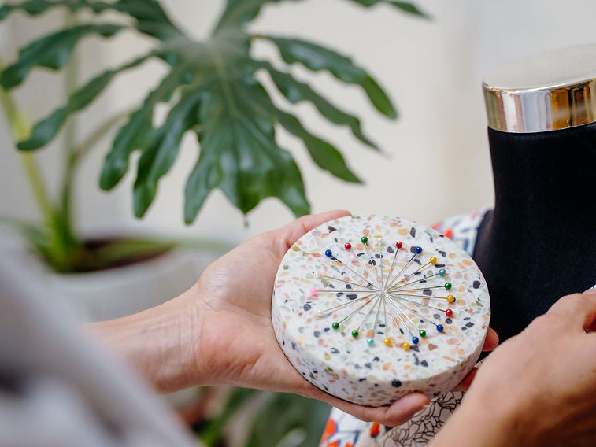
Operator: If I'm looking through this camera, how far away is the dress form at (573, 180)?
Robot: 454mm
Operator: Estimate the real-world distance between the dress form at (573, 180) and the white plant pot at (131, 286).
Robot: 558mm
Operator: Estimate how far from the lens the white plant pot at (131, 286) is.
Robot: 865mm
